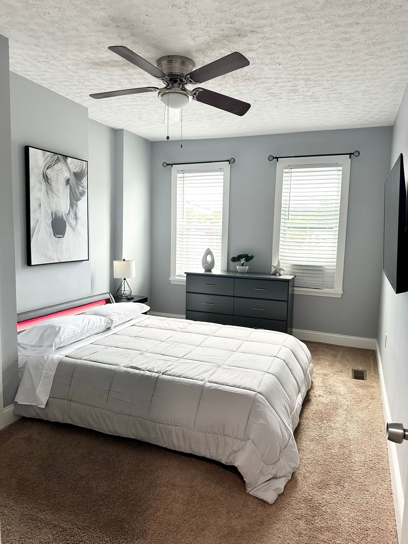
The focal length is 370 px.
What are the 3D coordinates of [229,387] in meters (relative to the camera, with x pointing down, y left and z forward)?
(0.74, -0.16, 2.38)

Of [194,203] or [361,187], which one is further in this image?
[194,203]

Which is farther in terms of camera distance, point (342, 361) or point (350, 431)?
point (342, 361)

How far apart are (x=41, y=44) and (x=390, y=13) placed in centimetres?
224

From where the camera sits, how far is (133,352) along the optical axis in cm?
294

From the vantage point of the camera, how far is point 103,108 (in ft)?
12.9

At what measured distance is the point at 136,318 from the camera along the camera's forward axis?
13.2 ft

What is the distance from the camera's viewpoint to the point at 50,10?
7.07ft

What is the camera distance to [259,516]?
193 cm

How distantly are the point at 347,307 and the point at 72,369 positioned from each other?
3433mm

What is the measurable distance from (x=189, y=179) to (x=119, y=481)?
417 centimetres

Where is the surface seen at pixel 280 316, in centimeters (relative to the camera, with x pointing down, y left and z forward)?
(54, -92, 448)

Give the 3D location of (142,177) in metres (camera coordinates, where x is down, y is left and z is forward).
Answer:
(-1.37, 0.90, 5.38)

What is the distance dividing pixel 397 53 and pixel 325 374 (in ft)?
9.41

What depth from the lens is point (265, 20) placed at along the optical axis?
7.29ft

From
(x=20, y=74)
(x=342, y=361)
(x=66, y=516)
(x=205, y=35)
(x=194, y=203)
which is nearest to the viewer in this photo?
(x=66, y=516)

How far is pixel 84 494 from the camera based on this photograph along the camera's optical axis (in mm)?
2053

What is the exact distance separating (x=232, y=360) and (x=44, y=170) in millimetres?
2414

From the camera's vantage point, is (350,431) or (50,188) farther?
(50,188)

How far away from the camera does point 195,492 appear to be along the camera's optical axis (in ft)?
6.86

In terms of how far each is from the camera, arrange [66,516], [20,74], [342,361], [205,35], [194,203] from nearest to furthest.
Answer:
[66,516] < [205,35] < [20,74] < [342,361] < [194,203]

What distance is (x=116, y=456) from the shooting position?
7.88 ft

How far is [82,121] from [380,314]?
3.97 meters
